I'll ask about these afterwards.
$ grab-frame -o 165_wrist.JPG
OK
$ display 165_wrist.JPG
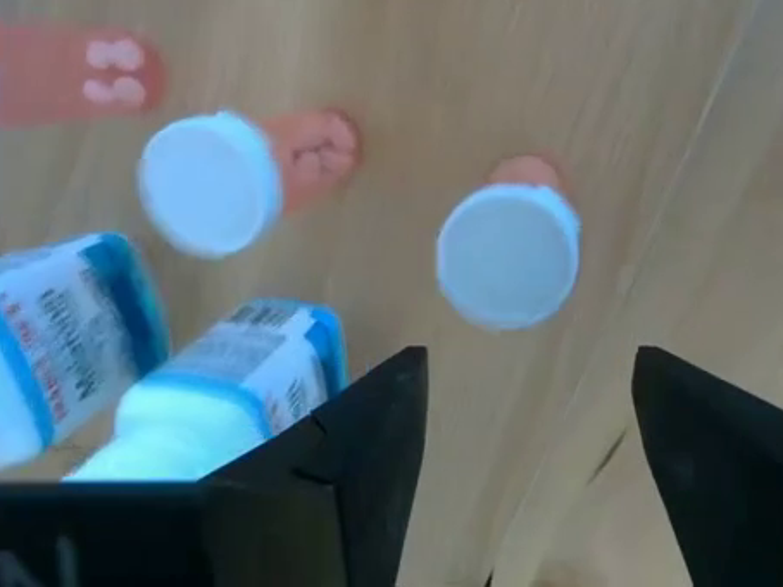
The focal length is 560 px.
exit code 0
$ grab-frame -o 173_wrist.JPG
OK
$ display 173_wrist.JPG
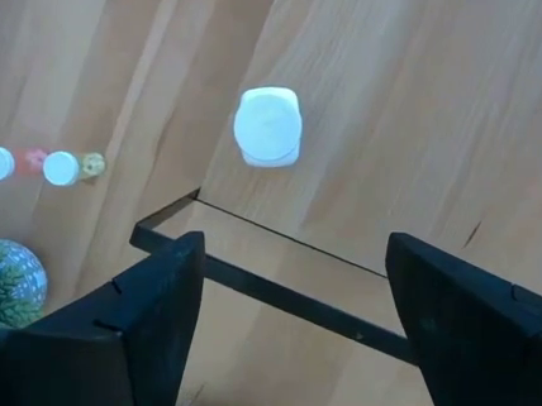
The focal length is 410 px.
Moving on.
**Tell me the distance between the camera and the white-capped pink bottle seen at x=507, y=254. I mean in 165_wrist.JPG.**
Around 10.5 cm.

